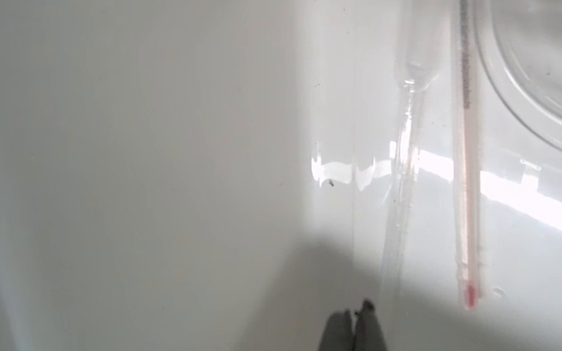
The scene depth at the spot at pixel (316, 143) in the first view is 207 millimetres.
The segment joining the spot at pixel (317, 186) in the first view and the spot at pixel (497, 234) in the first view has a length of 87 millimetres.
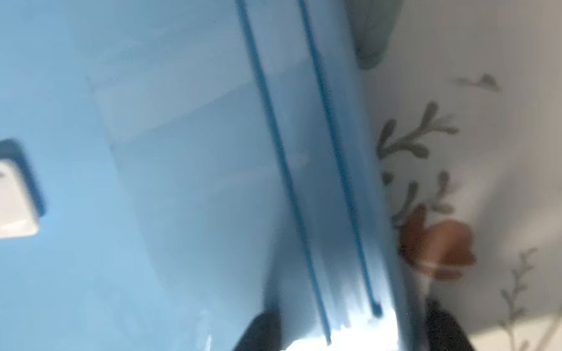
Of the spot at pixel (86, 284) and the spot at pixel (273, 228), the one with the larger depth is the spot at pixel (86, 284).
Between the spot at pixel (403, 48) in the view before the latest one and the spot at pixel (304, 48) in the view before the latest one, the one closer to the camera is the spot at pixel (403, 48) in the view before the latest one.
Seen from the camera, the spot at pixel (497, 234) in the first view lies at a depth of 166 millimetres.
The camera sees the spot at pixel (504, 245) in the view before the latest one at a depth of 166 millimetres.
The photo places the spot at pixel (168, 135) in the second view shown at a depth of 95 millimetres.
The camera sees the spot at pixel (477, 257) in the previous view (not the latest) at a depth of 177 millimetres.
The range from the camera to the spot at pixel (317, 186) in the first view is 217 millimetres.
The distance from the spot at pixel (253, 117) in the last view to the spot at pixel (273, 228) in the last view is 24 millimetres.
